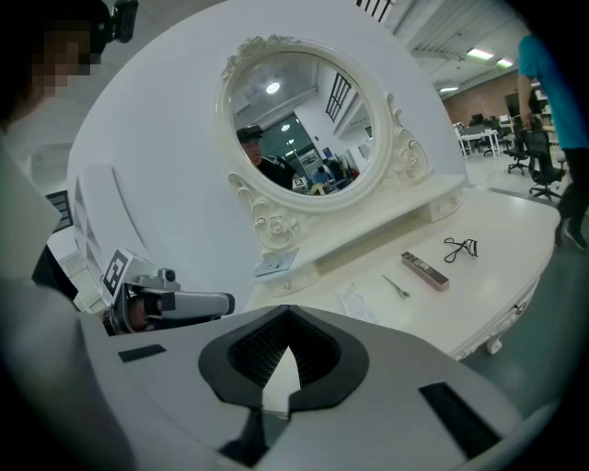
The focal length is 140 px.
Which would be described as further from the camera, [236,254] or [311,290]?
[236,254]

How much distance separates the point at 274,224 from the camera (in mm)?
447

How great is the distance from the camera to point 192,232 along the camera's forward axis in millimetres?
547

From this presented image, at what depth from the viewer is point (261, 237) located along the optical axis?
1.569 feet

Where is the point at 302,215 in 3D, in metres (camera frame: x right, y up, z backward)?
(0.029, 0.067, -0.452)

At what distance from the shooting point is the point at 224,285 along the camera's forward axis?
623 millimetres

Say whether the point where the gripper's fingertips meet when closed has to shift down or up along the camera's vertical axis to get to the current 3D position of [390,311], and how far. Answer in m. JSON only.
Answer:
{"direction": "down", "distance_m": 0.083}

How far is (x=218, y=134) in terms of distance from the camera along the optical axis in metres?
0.371

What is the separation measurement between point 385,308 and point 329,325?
0.224m

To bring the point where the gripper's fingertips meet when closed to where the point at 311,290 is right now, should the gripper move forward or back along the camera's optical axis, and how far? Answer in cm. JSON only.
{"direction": "forward", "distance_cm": 27.3}

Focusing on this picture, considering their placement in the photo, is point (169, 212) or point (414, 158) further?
point (169, 212)

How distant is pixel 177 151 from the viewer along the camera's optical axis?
44.4 cm

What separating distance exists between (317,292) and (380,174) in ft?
1.332

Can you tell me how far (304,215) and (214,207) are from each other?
357mm

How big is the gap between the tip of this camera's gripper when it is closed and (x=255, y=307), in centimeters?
40.2

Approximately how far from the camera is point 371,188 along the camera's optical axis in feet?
1.275

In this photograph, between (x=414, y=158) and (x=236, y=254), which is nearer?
(x=414, y=158)

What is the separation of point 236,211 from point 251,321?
1.598ft

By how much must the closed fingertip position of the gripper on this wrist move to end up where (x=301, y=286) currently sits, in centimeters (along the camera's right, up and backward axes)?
(3.0, -9.6, -28.8)

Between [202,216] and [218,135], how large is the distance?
0.326 m

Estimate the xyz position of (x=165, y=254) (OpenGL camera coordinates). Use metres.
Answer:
(-0.699, -0.101, -0.595)

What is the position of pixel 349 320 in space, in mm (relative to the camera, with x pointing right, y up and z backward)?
(35, -54, -77)

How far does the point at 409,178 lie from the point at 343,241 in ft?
1.111

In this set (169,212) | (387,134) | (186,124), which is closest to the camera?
(387,134)

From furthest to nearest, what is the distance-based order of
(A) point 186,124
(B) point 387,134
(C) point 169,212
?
1. (C) point 169,212
2. (A) point 186,124
3. (B) point 387,134

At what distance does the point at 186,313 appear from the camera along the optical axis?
0.106 metres

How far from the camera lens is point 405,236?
34.7cm
